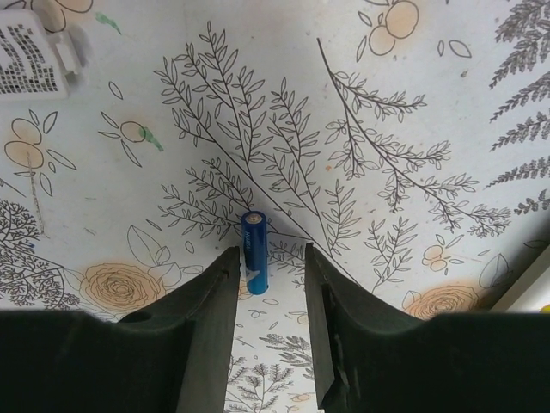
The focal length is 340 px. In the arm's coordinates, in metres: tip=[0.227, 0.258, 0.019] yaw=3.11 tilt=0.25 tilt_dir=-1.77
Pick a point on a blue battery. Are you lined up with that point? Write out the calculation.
Blue battery: pixel (254, 221)
Going straight down, the gripper lands at: (271, 246)
Gap right in the picture ≈ -0.007 m
Gap up in the picture ≈ 0.020 m
Picture right, in the arm's axes = (cos(yaw), sin(yaw)) = (cos(3.11), sin(3.11)) = (-1.000, 0.032)
Picture up, in the arm's axes = (-sin(yaw), cos(yaw)) = (-0.032, -1.000)
Move = gap right × picture right + gap up × picture up = -0.007 × (-1.000, 0.032) + 0.020 × (-0.032, -1.000) = (0.006, -0.020) m
New position = tip + move = (0.227, 0.258) + (0.006, -0.020) = (0.233, 0.238) m
Length of the move = √(0.006² + (-0.020)²) = 0.021 m
Lined up (within 0.02 m)? 0.021 ≥ 0.02, so no
